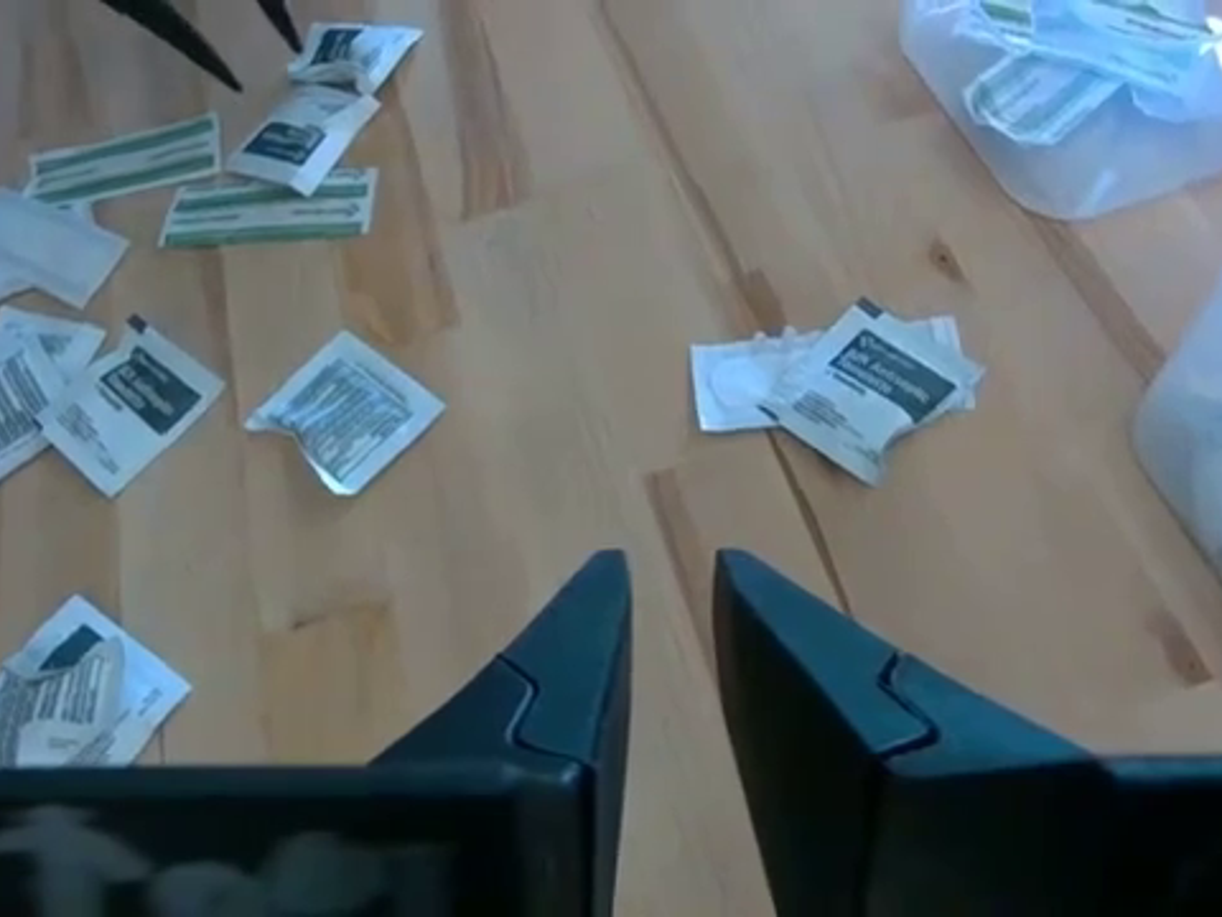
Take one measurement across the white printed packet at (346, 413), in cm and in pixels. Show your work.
Physical size ≈ 4.3 cm
Edge pixels: (306, 455), (392, 368)
Size in pixels = sqrt((392 - 306)^2 + (455 - 368)^2) = 122 px
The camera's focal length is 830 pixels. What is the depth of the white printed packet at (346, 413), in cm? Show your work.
Depth = focal length * physical size / size in pixels = 830 * 4.3 / 122 = 29.3 cm
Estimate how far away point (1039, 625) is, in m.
0.237
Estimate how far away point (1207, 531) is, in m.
0.237
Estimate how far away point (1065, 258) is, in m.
0.289
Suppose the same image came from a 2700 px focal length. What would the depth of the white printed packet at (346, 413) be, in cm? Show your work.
Depth = focal length * physical size / size in pixels = 2700 * 4.3 / 122 = 95.2 cm
